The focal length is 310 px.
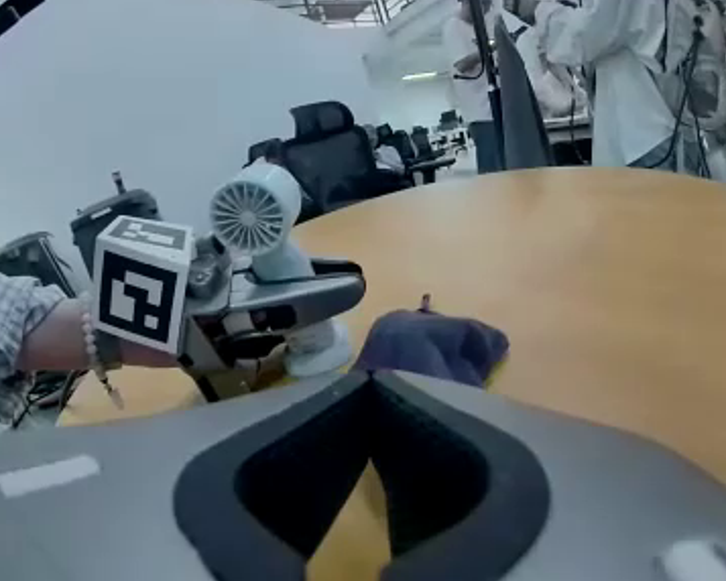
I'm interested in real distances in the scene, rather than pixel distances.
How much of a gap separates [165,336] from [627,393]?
0.935ft

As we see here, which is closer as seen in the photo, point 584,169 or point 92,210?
point 584,169

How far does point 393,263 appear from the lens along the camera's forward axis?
41.8 cm

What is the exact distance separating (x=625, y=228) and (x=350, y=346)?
1.110ft

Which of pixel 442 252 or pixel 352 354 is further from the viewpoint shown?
pixel 442 252

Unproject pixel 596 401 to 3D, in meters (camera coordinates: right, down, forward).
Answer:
(0.133, 0.070, 0.152)

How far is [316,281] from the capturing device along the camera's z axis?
0.230 m

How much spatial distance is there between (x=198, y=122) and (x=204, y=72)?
0.444 m

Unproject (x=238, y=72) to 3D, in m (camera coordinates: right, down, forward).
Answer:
(-1.099, -1.806, 2.100)

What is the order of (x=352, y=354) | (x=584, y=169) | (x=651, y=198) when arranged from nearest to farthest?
1. (x=352, y=354)
2. (x=651, y=198)
3. (x=584, y=169)

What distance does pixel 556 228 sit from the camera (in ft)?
1.149

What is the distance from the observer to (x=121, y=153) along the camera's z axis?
180.1cm

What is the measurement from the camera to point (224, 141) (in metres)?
2.208

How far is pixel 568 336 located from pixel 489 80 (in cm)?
104.0

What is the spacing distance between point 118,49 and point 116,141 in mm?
738

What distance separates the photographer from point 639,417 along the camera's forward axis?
130mm

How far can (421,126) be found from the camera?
5.616m

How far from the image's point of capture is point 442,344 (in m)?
0.180

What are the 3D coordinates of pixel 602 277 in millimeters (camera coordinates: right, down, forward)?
(219, -3, 238)

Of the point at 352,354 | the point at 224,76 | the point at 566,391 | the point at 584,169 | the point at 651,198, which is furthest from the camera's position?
the point at 224,76

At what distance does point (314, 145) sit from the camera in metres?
1.231

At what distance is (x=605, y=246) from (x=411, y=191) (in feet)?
1.922

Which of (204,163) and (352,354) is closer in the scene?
(352,354)
